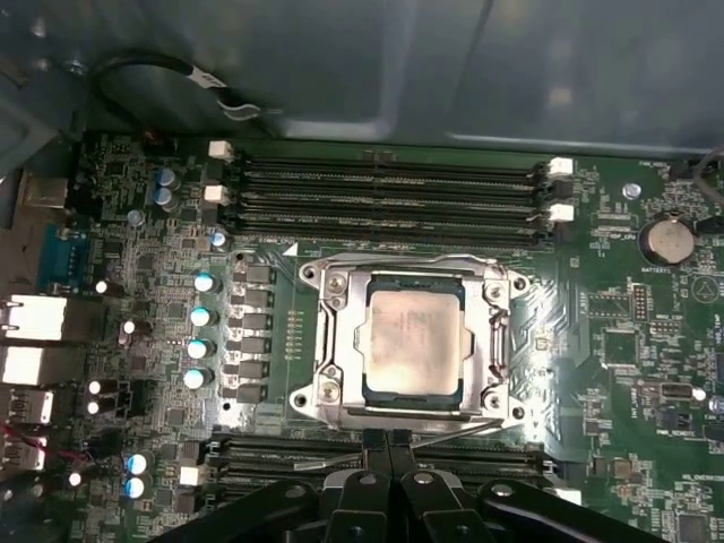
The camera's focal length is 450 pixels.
Distance, pixel column 216, row 18 to pixel column 184, row 281 (m)?
It's about 0.109 metres.
Distance, pixel column 401, row 101 to pixel column 720, row 200 (m)?
It's about 0.142 metres.
Distance, pixel column 574, row 497 to pixel column 420, row 343 (m)?
It's about 0.082 metres.
So which is further, pixel column 216, row 18 or pixel column 184, row 281?
That's pixel column 184, row 281.
I need to know: is pixel column 401, row 101 over 0.13 metres from the camera? Return a boolean.
True
Tell me the distance from the viewpoint to pixel column 574, row 497. Report lengths in m.
It's 0.170 metres away.
Along the viewing direction, how far away is pixel column 75, row 192 (m)?
About 0.187 metres from the camera.
